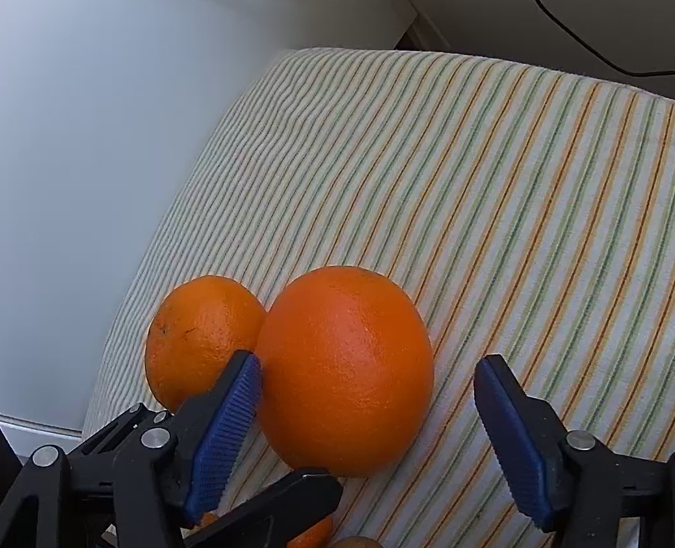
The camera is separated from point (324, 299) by 12.5 cm.
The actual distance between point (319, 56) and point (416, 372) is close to 23.6 cm.
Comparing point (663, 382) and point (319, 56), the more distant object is point (319, 56).
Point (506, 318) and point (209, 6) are 31.6 cm apart.
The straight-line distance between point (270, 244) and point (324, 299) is 10.1 cm.
